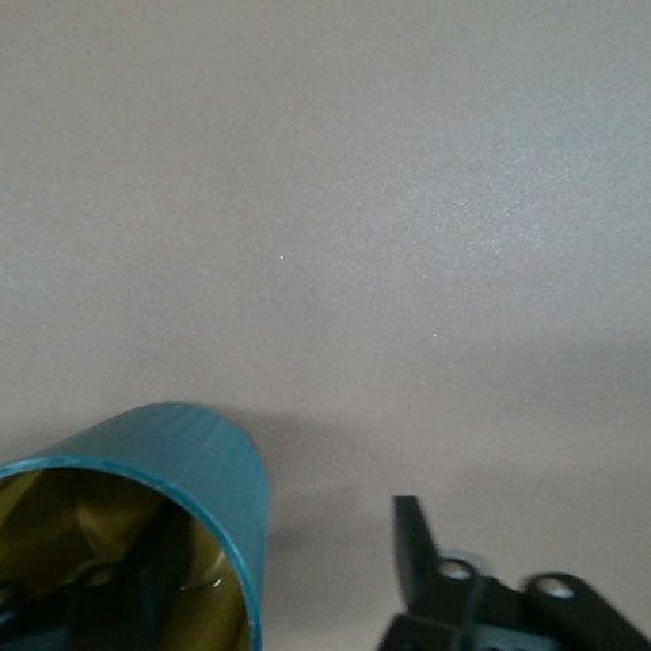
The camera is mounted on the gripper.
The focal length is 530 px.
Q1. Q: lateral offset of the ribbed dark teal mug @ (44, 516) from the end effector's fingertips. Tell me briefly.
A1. Looks like 81 mm left.

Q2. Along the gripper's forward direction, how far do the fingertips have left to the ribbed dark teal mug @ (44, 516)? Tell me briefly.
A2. Approximately 6 mm.

